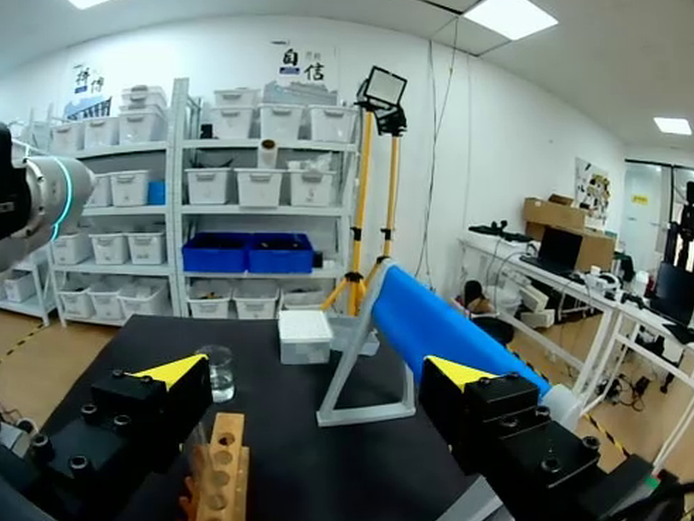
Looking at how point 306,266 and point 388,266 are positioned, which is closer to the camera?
point 388,266

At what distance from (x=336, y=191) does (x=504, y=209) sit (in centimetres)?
186.6

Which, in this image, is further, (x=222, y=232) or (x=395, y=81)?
(x=222, y=232)

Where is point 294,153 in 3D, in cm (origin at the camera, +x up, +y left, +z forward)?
(74.5, 35.7, 195.1)

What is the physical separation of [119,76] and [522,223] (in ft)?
14.161

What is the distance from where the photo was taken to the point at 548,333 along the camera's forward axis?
2.315 metres

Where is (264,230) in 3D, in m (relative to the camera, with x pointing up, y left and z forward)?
(0.242, 0.667, 2.346)

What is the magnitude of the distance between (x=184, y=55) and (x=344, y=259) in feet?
7.157

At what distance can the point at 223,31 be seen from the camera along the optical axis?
178.2 cm

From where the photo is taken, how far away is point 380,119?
201.7 cm

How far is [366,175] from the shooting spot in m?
1.752

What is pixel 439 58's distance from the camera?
2268mm

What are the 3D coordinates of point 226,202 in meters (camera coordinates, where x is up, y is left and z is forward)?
(0.376, 0.775, 1.790)

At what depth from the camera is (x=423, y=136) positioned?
2423 millimetres

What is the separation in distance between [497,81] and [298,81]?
2.111 m

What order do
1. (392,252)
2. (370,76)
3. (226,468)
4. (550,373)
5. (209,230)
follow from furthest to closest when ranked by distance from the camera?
1. (392,252)
2. (209,230)
3. (550,373)
4. (370,76)
5. (226,468)

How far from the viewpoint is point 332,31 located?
200.2 centimetres

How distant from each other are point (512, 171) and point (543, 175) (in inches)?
22.86

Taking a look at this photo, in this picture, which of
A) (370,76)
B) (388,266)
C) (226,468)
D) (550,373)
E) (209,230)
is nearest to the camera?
(226,468)

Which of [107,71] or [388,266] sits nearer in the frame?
[388,266]

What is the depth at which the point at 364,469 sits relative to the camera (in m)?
0.340

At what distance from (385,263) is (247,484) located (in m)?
0.344

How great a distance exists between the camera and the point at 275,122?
1.682 meters
